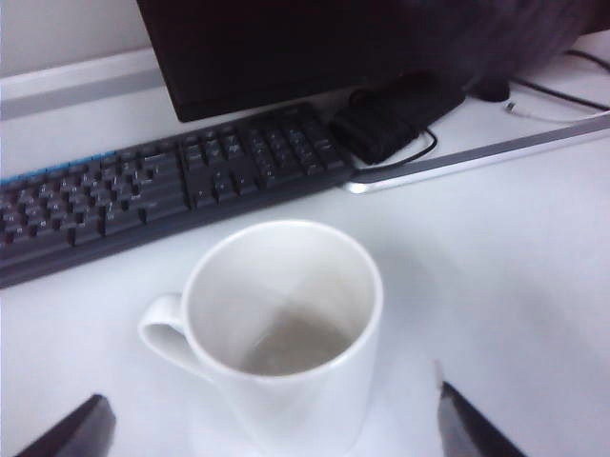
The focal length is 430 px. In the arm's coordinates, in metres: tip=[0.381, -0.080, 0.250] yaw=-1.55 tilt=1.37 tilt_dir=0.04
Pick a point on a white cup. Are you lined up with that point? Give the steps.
White cup: pixel (287, 333)
Going straight down, the gripper lands: below the image
Offset right in the image: about -0.021 m
Offset up in the image: about 0.118 m
Image right, in the arm's axes = (cos(yaw), sin(yaw)) = (cos(-1.55), sin(-1.55)) = (0.021, -1.000)
Image up, in the arm's axes = (-sin(yaw), cos(yaw)) = (1.000, 0.021)
Move = offset right * image right + offset up * image up = -0.021 * (0.021, -1.000) + 0.118 * (1.000, 0.021) = (0.118, 0.023) m
Target = tip + move = (0.381, -0.080) + (0.118, 0.023) = (0.499, -0.057) m
Distance to move = sqrt(0.118^2 + 0.023^2) = 0.120 m
Lined up (within 0.02 m)? 0.120 >= 0.02, so no
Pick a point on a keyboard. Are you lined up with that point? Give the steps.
Keyboard: pixel (144, 186)
Going straight down, the gripper lands: below the image
Offset right in the image: about -0.160 m
Offset up in the image: about 0.279 m
Image right, in the arm's axes = (cos(yaw), sin(yaw)) = (cos(-1.55), sin(-1.55)) = (0.021, -1.000)
Image up, in the arm's axes = (-sin(yaw), cos(yaw)) = (1.000, 0.021)
Move = offset right * image right + offset up * image up = -0.160 * (0.021, -1.000) + 0.279 * (1.000, 0.021) = (0.276, 0.166) m
Target = tip + move = (0.381, -0.080) + (0.276, 0.166) = (0.657, 0.086) m
Distance to move = sqrt(0.276^2 + 0.166^2) = 0.322 m
Lined up (within 0.02 m)? 0.322 >= 0.02, so no
